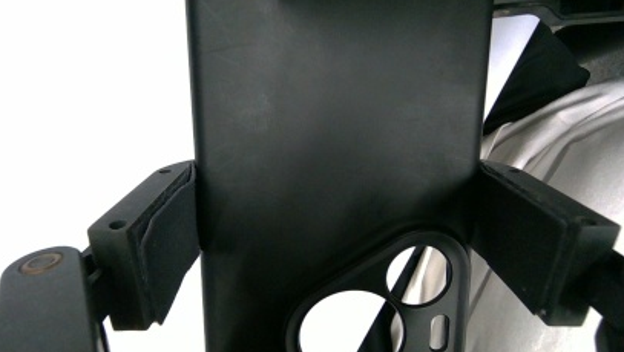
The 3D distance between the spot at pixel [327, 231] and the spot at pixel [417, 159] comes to 31 mm.
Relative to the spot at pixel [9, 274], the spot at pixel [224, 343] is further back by 33 mm.
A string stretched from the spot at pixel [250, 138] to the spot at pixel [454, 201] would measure 58 mm.
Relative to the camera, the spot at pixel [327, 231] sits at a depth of 90 mm.
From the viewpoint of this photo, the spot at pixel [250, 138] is 86 mm away.
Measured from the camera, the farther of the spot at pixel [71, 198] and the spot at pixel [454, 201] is the spot at pixel [71, 198].
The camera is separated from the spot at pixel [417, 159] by 89 mm.
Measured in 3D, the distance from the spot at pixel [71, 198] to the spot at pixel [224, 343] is 115 mm.
